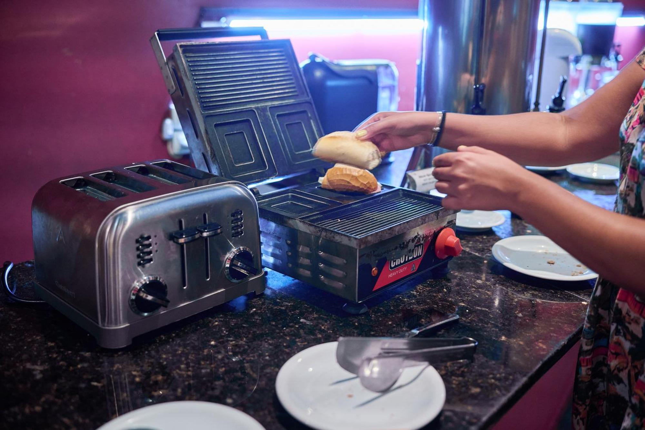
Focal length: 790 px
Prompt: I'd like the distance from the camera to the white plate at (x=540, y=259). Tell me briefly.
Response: Estimated at 1.4 m.

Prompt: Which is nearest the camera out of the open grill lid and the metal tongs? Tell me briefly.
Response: The metal tongs is closer.

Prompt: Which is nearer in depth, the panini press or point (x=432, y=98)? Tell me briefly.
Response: That's the panini press.

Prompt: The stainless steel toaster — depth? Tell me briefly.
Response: Close to 1.1 m.

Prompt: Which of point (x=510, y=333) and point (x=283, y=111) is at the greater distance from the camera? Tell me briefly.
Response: Point (x=283, y=111) is further.

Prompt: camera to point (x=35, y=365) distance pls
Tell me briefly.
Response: Close to 1.0 m.

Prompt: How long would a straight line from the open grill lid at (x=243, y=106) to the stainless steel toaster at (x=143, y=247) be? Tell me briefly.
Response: Roughly 0.4 m.

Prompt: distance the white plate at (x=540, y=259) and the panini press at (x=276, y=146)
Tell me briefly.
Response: Roughly 0.5 m.

